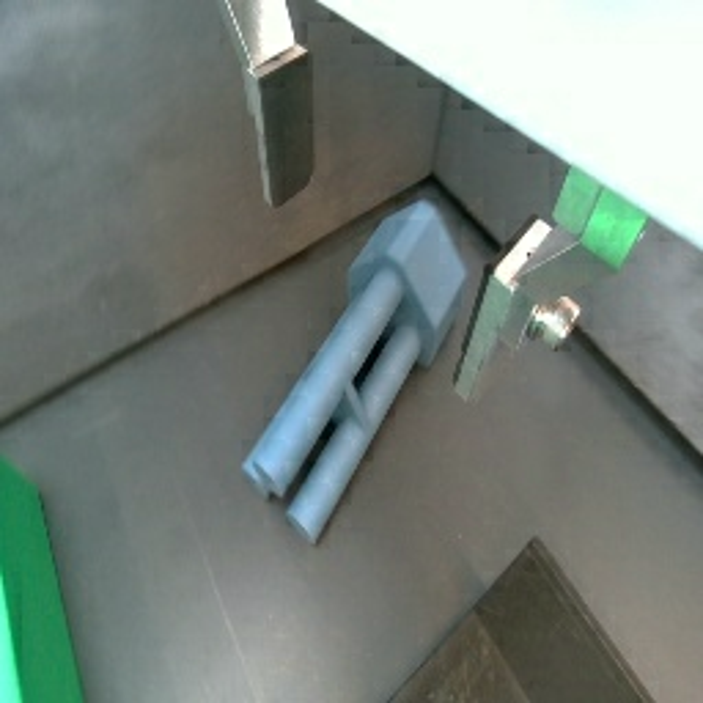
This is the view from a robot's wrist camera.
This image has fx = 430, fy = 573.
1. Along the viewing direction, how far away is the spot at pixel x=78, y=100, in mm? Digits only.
247
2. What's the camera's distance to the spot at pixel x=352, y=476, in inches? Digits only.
9.5
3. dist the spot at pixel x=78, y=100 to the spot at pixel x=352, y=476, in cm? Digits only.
22.7
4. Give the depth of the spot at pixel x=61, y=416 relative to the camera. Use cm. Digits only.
25.7
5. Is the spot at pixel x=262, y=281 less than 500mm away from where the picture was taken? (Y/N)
Y
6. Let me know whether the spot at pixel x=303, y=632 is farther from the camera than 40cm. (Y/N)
N
